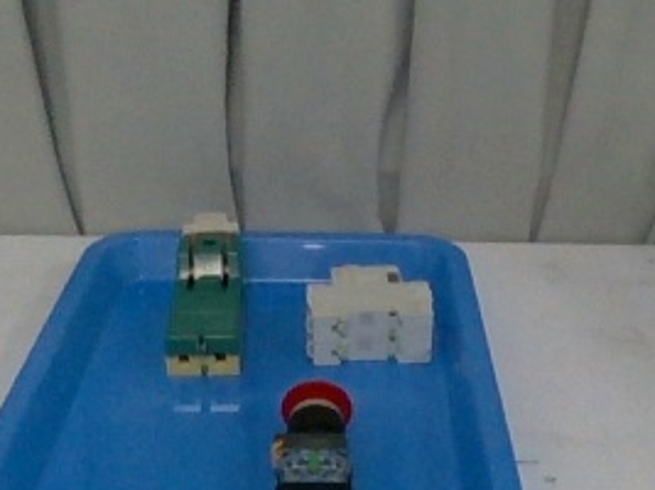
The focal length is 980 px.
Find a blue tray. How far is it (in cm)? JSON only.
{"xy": [136, 464], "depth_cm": 53.0}
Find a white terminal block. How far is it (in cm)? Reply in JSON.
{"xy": [364, 312], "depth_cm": 59.5}
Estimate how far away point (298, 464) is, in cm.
47.0
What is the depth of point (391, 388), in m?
0.591
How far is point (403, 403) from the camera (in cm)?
57.7
